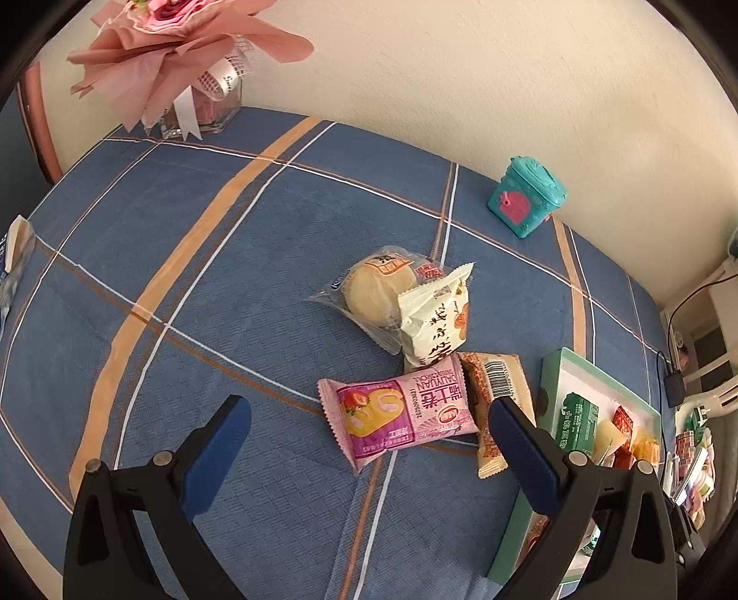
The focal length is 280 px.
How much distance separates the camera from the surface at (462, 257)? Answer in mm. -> Roughly 280 mm from the viewpoint.
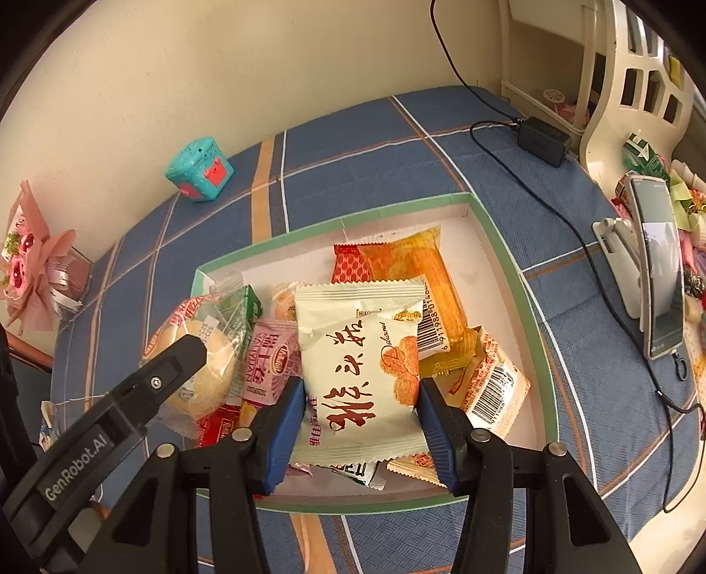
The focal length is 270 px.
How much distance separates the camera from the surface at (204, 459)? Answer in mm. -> Roughly 67 mm from the viewpoint.
